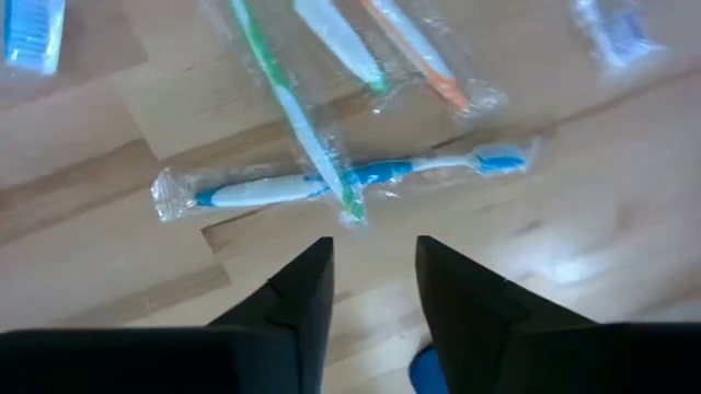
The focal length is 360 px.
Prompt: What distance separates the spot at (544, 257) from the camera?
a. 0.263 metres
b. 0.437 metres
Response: a. 0.263 metres

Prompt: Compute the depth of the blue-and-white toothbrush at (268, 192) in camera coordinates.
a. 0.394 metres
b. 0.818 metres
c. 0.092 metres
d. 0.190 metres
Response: d. 0.190 metres

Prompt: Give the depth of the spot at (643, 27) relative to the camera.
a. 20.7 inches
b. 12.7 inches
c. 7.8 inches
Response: c. 7.8 inches

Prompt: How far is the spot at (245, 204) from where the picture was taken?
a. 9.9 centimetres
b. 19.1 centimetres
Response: b. 19.1 centimetres

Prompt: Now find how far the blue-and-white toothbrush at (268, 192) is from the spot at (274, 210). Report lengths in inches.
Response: 0.7 inches

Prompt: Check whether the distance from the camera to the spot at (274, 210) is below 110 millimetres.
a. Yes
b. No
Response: b. No

